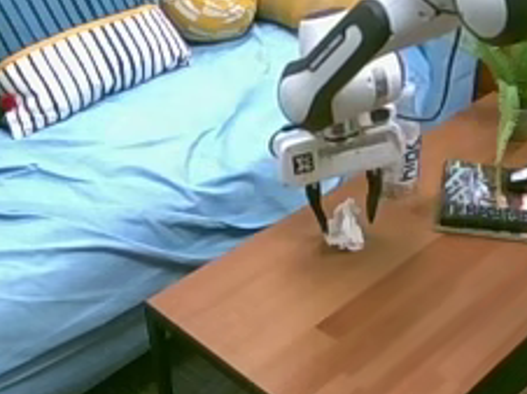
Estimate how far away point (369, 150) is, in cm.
140.9
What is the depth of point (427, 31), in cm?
107.7
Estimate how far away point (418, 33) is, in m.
1.08
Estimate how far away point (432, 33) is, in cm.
108.5
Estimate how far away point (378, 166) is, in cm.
143.2
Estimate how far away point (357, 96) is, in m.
1.23
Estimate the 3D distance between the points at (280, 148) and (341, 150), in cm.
9.4
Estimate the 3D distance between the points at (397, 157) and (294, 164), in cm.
16.2
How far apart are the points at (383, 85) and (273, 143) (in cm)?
21.3
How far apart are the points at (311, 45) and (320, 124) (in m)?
0.15
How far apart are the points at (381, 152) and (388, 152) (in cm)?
1.1
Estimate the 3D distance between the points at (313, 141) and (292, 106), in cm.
16.7
